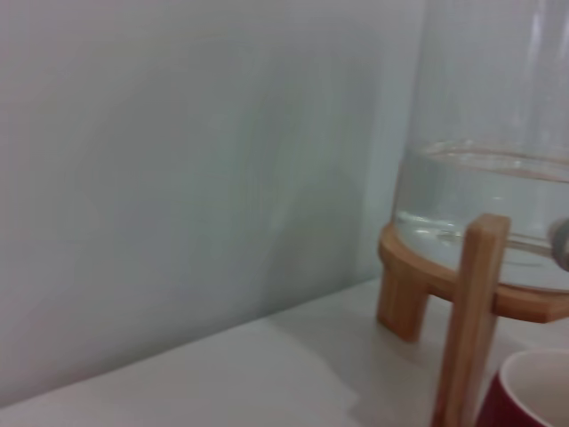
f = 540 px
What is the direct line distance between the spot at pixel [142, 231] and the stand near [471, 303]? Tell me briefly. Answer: ~21.2 centimetres
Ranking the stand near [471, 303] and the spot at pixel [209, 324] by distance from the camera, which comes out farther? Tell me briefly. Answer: The spot at pixel [209, 324], it's more distant.
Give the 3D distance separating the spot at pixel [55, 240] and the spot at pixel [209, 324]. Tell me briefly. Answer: About 14.6 centimetres apart.
